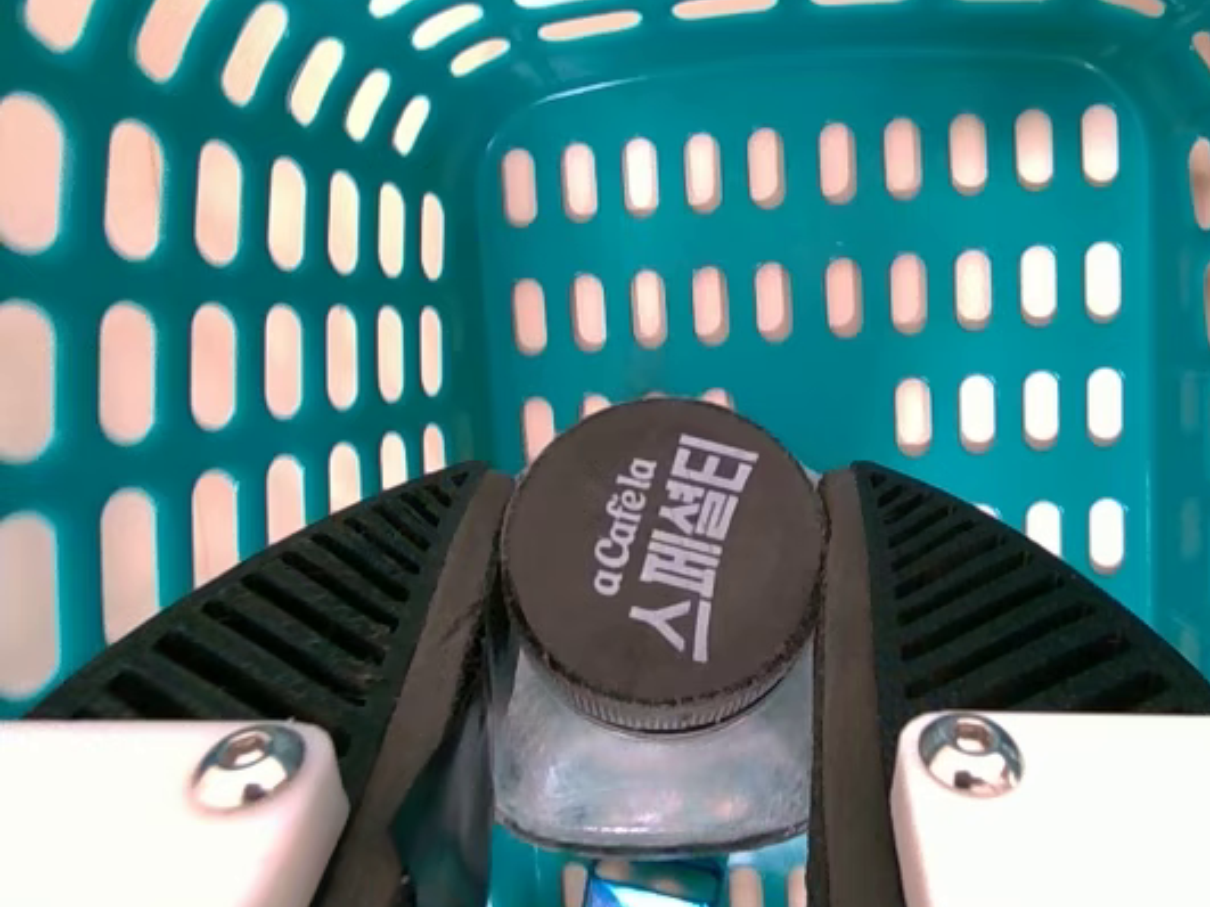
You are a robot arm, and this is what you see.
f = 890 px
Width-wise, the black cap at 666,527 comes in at 1.6 inches.
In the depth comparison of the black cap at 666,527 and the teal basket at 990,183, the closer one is the black cap.
